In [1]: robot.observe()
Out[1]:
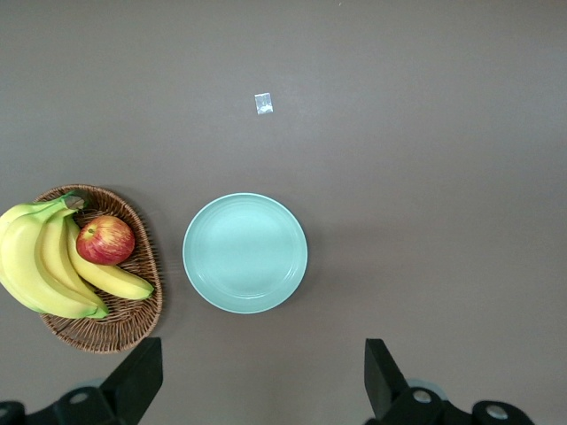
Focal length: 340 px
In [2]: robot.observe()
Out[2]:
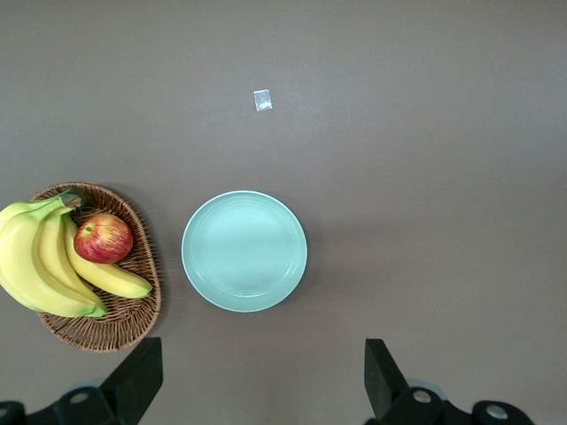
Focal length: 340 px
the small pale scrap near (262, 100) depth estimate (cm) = 53.1
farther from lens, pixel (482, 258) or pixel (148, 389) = pixel (482, 258)
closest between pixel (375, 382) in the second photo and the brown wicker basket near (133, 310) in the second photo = pixel (375, 382) in the second photo
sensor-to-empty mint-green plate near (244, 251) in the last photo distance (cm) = 56.4
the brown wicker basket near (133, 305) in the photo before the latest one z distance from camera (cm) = 57.7
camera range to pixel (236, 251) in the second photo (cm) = 56.4
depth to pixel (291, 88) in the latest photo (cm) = 52.8
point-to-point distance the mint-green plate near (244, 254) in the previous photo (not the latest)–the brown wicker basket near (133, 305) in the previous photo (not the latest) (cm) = 21.0
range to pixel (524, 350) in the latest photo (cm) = 59.7
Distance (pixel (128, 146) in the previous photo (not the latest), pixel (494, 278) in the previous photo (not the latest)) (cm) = 64.6
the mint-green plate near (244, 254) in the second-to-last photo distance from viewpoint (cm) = 56.8
